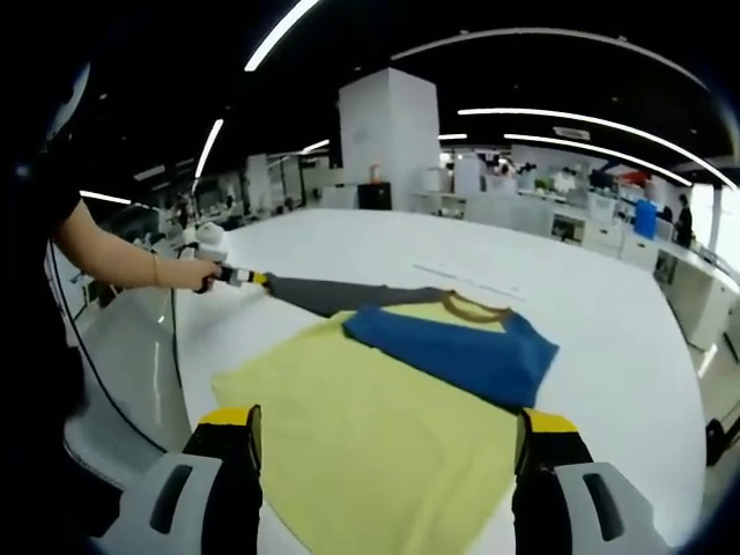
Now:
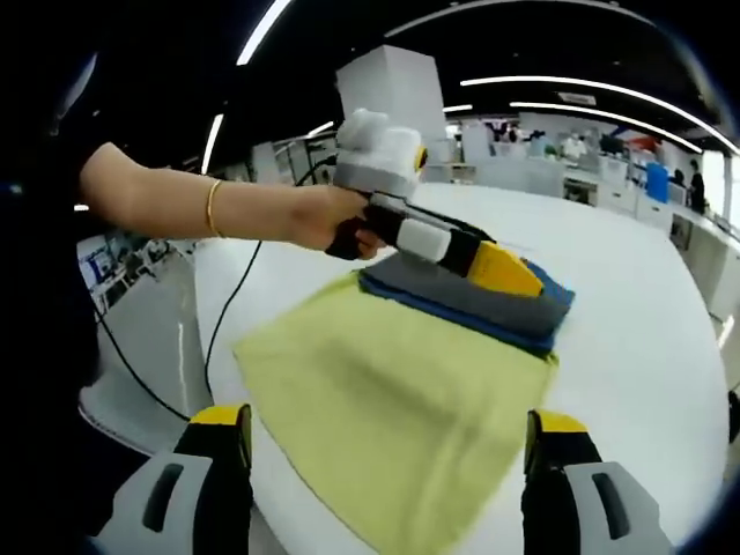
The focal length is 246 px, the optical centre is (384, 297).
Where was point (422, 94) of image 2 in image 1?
[420, 120]
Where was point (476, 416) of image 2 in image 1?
[453, 472]
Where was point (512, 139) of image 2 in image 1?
[504, 171]
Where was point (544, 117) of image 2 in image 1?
[536, 150]
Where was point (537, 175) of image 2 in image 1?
[525, 210]
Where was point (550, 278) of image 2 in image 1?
[534, 329]
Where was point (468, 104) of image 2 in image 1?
[463, 133]
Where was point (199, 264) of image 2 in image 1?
hidden
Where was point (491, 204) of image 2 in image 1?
[479, 242]
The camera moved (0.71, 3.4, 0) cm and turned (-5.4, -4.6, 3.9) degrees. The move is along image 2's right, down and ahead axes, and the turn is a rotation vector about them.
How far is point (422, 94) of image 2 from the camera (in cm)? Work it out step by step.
In image 1: (420, 120)
Lens distortion: too large to triangulate
Depth ~ 240.3 cm
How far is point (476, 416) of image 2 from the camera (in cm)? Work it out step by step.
In image 1: (453, 472)
Lens distortion: too large to triangulate
Depth ~ 18.4 cm
